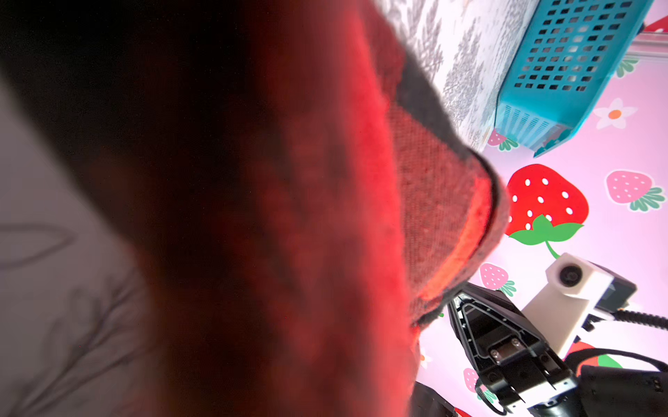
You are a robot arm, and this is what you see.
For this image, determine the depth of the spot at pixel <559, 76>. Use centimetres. 30.5 centimetres
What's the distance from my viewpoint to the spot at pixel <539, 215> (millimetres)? 566 millimetres
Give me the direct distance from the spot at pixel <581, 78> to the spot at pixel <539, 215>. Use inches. 14.9 inches
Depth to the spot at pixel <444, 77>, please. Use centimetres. 13.1 centimetres
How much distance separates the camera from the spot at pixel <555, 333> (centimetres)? 21.1 centimetres
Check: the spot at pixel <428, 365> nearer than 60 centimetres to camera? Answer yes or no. no
